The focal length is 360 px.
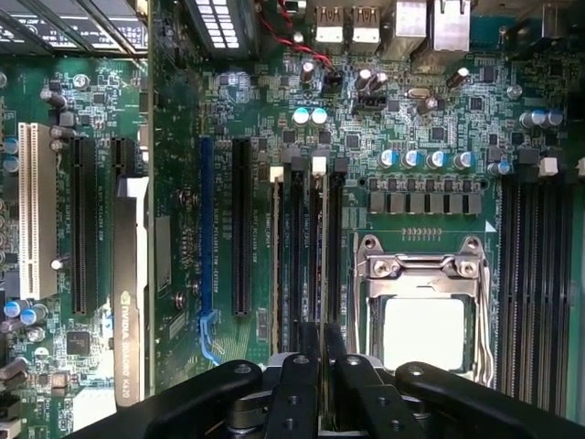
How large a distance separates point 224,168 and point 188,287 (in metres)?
0.065

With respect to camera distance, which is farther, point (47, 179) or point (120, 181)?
point (47, 179)

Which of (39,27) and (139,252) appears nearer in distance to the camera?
(139,252)

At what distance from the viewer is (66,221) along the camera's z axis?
18.5 cm

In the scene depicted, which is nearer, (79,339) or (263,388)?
(263,388)

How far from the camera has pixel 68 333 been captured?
0.616 ft

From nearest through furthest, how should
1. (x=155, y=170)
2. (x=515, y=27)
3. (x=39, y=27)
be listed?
(x=155, y=170)
(x=39, y=27)
(x=515, y=27)

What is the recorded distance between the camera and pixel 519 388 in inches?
7.68

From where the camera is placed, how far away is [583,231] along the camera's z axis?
195 millimetres

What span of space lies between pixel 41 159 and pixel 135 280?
0.328 feet

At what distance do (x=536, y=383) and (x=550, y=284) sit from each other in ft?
0.180

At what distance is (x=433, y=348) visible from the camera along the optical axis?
187mm

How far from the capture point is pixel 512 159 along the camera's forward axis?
0.193m

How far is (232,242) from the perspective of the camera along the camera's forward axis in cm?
18.9

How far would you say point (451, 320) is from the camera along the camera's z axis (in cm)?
18.8

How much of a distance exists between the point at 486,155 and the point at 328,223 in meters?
0.093

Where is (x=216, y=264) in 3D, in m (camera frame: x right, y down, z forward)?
(-0.040, 0.022, 0.189)

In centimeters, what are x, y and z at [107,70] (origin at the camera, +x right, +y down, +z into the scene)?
(-9.6, -7.9, 18.5)

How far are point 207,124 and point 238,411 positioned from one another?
0.141 m

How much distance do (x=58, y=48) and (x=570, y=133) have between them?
0.271 m

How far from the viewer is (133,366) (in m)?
0.120

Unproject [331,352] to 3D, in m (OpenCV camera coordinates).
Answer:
(0.013, 0.044, 0.122)

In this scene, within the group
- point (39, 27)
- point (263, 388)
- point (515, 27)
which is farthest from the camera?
point (515, 27)
